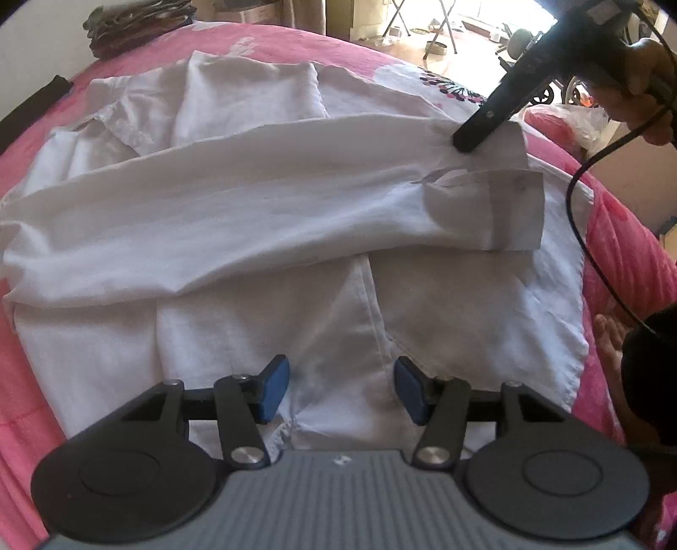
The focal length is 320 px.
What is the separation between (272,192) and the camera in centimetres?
20.0

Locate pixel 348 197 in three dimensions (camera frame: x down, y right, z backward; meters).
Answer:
(-0.059, 0.004, -0.200)

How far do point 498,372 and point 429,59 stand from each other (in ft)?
6.586

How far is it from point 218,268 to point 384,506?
0.164 meters

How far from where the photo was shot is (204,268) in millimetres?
179

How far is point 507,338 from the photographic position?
170 millimetres

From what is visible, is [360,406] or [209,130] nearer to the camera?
[360,406]

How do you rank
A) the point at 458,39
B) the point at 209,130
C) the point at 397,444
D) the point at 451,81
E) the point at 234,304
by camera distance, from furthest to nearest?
the point at 458,39, the point at 451,81, the point at 209,130, the point at 234,304, the point at 397,444

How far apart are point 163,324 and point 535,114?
1469 millimetres

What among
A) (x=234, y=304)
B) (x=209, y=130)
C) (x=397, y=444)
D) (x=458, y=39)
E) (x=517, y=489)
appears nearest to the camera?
(x=517, y=489)

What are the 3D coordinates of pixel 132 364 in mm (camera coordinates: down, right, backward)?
(46, -125, -154)

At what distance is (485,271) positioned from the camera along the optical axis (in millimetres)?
188

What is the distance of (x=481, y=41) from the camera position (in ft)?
5.994

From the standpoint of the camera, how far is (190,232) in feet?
0.598

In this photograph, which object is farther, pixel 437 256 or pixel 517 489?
pixel 437 256

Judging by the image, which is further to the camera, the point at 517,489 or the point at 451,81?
the point at 451,81

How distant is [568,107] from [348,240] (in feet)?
5.097

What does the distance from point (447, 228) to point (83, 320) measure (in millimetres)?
253

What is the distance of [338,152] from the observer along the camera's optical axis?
0.216 m

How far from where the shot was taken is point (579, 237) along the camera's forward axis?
0.695ft

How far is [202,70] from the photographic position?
1.023ft

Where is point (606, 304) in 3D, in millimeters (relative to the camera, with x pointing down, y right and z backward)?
(15, 244, -213)

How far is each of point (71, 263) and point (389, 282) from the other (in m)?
0.235
